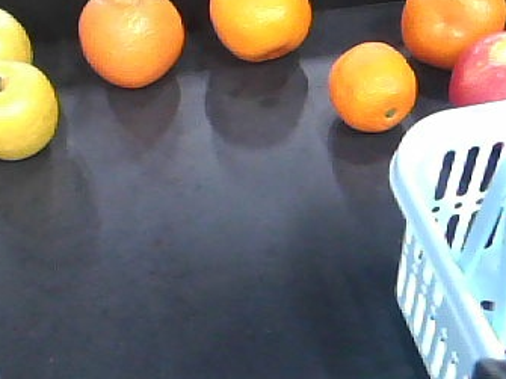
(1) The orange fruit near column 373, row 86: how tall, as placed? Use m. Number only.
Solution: 0.067
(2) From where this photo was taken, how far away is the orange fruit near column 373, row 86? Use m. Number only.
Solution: 0.615
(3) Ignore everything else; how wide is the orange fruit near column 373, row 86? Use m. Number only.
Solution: 0.070
